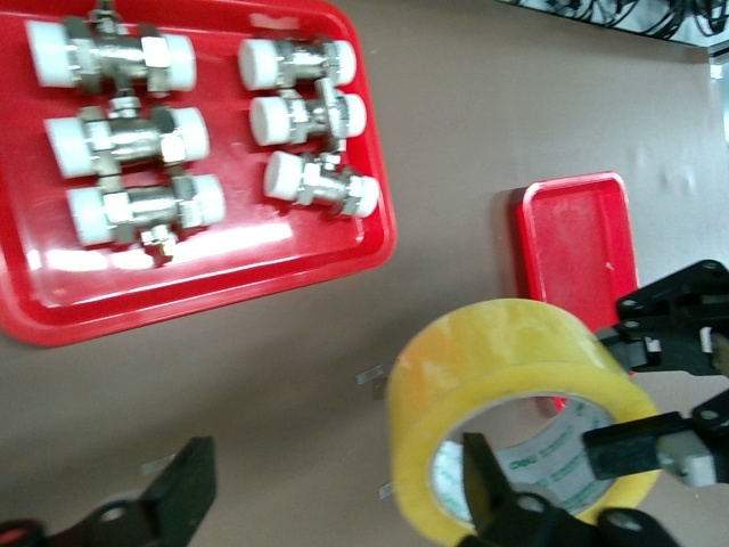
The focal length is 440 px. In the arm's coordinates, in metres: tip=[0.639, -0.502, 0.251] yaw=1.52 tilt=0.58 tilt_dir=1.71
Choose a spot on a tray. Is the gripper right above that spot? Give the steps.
Tray: at (66, 293)
Spot straight below the gripper: (194, 355)
Offset right in the image ≈ -0.092 m
Offset up in the image ≈ 0.057 m
Image right, in the arm's axes = (cos(yaw), sin(yaw)) = (cos(1.52), sin(1.52)) = (0.051, 0.999)
Image up, in the arm's axes = (-sin(yaw), cos(yaw)) = (-0.999, 0.051)
Move = offset right · image right + offset up · image up = -0.092 · (0.051, 0.999) + 0.057 · (-0.999, 0.051) = (-0.062, -0.089) m
New position = tip + move = (0.639, -0.502) + (-0.062, -0.089) = (0.577, -0.591) m
Distance to move = √((-0.062)² + (-0.089)²) = 0.108 m
Lined up (within 0.02 m)? 0.108 ≥ 0.02, so no
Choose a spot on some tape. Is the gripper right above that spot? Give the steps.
Tape: at (497, 352)
Spot straight below the gripper: (194, 355)
Offset right in the image ≈ 0.105 m
Offset up in the image ≈ 0.023 m
Image right, in the arm's axes = (cos(yaw), sin(yaw)) = (cos(1.52), sin(1.52)) = (0.051, 0.999)
Image up, in the arm's axes = (-sin(yaw), cos(yaw)) = (-0.999, 0.051)
Move = offset right · image right + offset up · image up = 0.105 · (0.051, 0.999) + 0.023 · (-0.999, 0.051) = (-0.018, 0.106) m
New position = tip + move = (0.639, -0.502) + (-0.018, 0.106) = (0.621, -0.396) m
Distance to move = √((-0.018)² + 0.106²) = 0.108 m
Lined up (within 0.02 m)? 0.108 ≥ 0.02, so no
